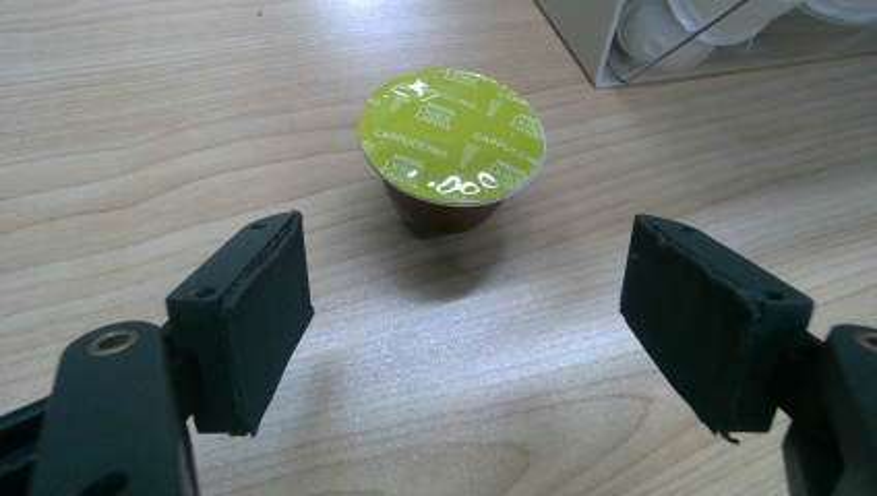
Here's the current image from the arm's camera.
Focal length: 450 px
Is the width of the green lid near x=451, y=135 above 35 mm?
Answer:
yes
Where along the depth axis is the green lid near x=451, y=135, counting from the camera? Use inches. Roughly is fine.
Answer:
5 in
